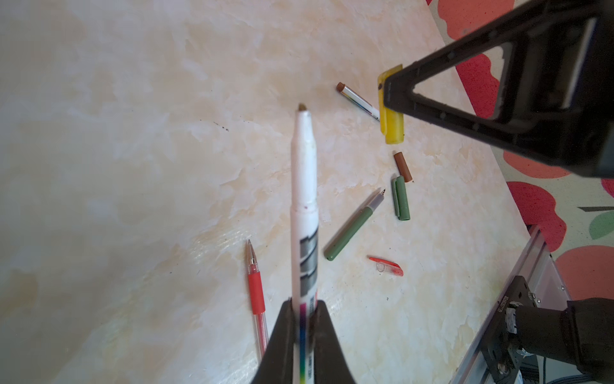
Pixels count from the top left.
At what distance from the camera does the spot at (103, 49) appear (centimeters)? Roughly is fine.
17 cm
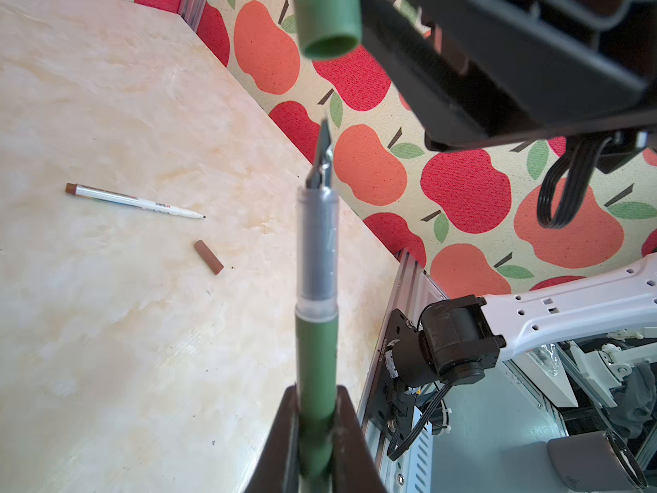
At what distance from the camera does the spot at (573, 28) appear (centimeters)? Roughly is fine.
6 cm
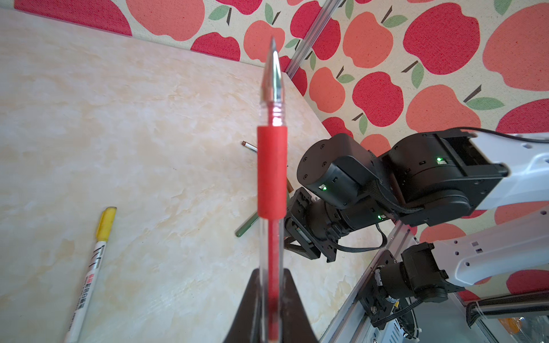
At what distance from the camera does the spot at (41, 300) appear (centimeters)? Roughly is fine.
19 cm
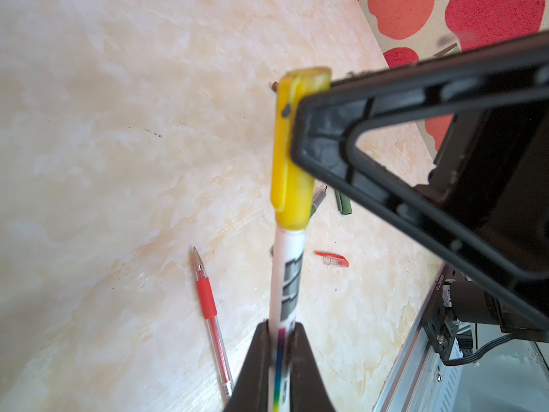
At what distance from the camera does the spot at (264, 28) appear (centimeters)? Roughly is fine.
33 cm
